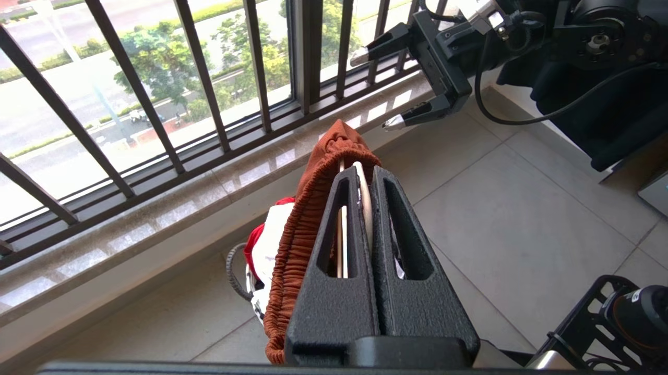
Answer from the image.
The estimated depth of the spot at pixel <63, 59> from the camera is 0.604 m.
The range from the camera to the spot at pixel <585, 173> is 1.349 m.
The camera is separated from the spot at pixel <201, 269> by 1.075 m.
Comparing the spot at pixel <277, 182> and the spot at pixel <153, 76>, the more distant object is the spot at pixel <277, 182>.
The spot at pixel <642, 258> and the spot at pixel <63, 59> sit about 1.702 m from each other.
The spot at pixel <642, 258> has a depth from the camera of 1.144 m.
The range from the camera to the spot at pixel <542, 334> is 0.995 m.
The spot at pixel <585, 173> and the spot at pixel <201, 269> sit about 1.499 m from each other.
